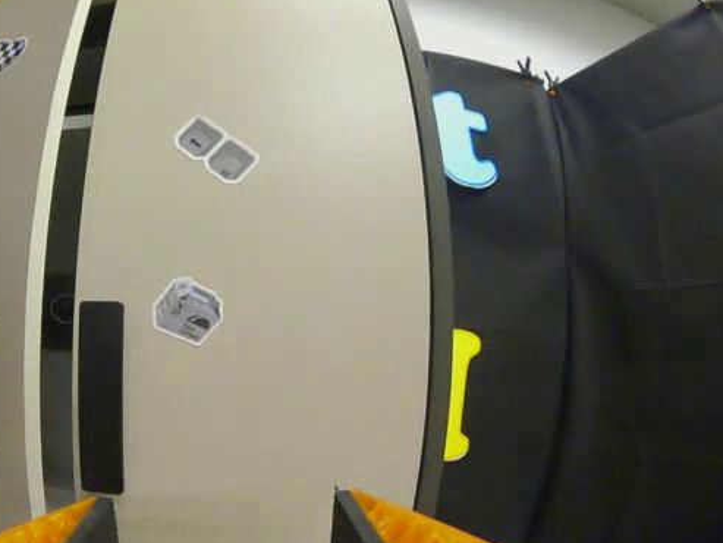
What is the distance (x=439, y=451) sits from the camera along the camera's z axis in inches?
12.13

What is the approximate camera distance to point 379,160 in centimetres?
32.6

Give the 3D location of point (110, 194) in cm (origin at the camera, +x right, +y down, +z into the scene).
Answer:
(-16.0, -6.0, 27.0)

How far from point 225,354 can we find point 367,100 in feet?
0.760

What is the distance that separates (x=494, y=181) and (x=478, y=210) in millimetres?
111

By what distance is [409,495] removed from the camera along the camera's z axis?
0.296 metres

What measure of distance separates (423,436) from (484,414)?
0.875m

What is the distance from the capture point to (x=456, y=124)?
3.909ft

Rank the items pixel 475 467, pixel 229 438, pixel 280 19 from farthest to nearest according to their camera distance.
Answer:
pixel 475 467 → pixel 280 19 → pixel 229 438

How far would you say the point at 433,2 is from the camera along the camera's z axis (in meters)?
1.359

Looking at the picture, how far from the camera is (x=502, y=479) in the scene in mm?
1085

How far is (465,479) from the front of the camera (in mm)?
1062

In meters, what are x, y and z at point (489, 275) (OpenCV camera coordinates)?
(0.321, 0.008, 1.141)

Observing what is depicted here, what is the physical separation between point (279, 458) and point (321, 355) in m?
0.079

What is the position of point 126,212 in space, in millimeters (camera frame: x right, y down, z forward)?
(-147, -45, 269)

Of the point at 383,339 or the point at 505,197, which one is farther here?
the point at 505,197

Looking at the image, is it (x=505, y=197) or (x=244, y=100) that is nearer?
(x=244, y=100)

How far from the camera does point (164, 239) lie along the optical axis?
0.888ft

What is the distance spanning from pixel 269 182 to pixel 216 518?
255 millimetres

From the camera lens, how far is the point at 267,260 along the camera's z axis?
11.33 inches

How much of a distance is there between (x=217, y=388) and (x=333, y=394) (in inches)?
2.89

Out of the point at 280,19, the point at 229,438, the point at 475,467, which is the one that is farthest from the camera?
the point at 475,467
